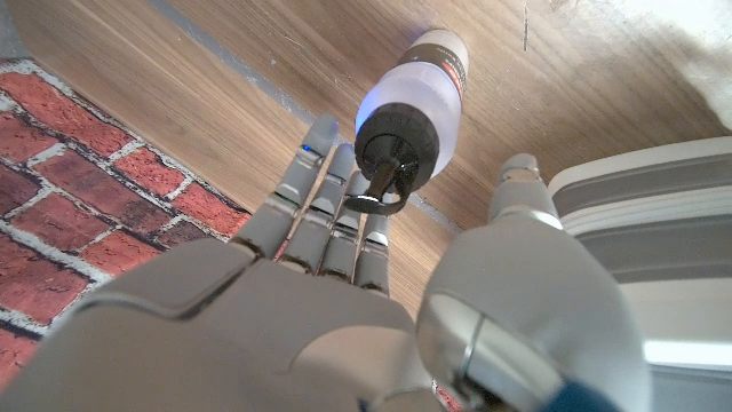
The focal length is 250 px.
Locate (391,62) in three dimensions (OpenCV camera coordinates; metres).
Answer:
(0.022, -0.142, 0.256)

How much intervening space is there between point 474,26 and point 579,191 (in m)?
0.162

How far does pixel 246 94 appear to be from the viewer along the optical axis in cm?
33.4

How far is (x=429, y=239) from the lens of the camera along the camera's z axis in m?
0.389

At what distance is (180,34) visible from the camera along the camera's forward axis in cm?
31.3

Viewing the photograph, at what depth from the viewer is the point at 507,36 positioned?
0.215m

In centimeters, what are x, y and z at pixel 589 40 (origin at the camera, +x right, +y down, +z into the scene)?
(17.3, -12.7, 20.1)

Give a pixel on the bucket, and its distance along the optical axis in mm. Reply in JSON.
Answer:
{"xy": [641, 229], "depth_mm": 163}

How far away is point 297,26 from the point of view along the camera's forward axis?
26.4 cm

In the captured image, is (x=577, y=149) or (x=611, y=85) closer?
(x=611, y=85)

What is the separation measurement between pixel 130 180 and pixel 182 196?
0.248ft

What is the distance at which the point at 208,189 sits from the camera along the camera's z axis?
49.2cm

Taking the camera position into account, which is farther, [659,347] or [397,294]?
[397,294]

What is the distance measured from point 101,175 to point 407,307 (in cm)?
57.6

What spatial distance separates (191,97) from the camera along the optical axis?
0.367 meters

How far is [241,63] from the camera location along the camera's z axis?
1.015ft

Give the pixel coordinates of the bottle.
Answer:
(413, 97)

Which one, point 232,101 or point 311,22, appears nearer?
point 311,22

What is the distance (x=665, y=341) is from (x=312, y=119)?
13.27 inches
